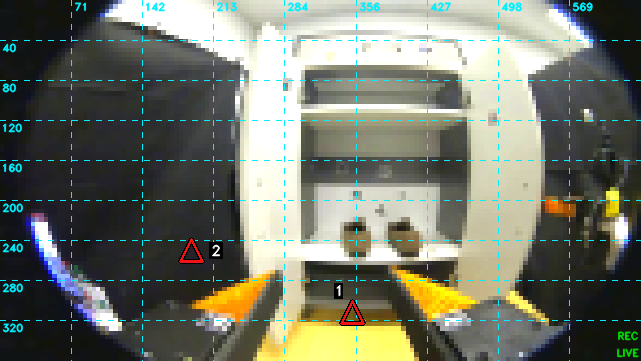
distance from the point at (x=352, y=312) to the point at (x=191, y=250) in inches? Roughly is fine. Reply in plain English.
I get 31 inches.
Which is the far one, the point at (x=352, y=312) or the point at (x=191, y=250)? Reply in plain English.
The point at (x=191, y=250) is the more distant one.
